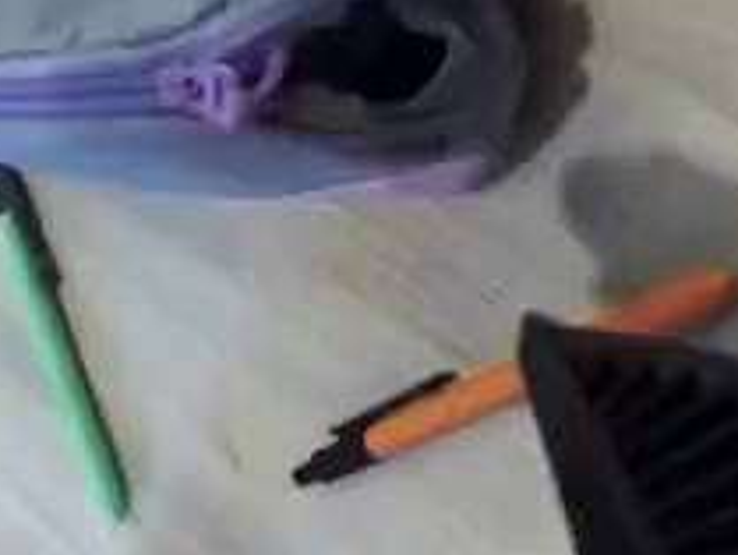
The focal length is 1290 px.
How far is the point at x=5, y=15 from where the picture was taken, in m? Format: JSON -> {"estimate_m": 0.293}
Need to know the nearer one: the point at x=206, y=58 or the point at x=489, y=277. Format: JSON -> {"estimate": "point at x=206, y=58"}
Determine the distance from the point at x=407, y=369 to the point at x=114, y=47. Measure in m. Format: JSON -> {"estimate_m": 0.137}
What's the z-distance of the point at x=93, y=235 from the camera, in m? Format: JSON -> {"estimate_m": 0.423}
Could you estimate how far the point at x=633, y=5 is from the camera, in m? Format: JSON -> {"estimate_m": 0.296}
